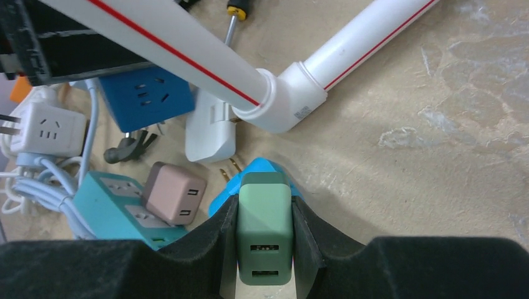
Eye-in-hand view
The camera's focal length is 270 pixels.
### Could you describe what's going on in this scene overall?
A dark gripper is holding a pale green block with socket openings above a worn, tan surface. White tubes marked with a red line stretch across the view, and a clutter of colorful outlet blocks, white cables and other electrical-looking items sits on the left.

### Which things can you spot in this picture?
I can see a green block with socket openings held in a dark gripper, white tubes with a red line, blue, teal and pinkish blocks with outlets, white cables, a white adapter-like piece, and part of a screwdriver-like tool.

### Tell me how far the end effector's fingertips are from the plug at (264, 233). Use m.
0.039

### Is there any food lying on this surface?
No, there is no food in view.

